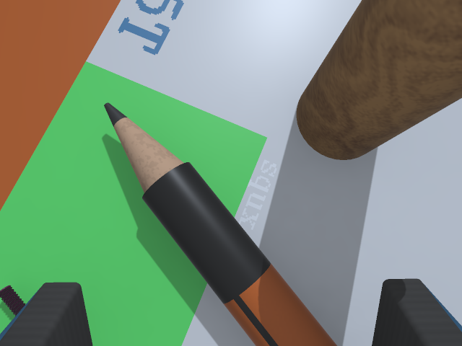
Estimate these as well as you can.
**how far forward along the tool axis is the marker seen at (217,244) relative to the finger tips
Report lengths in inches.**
It's 0.4 in.

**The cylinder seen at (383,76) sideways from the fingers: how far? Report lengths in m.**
Roughly 0.031 m to the right.

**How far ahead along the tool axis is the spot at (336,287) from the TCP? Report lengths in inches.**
Around 0.8 in forward.

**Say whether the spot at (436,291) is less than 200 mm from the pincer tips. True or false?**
True.

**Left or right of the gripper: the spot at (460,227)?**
Easy: right.

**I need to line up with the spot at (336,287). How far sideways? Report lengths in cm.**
Should be 3.4 cm to the right.

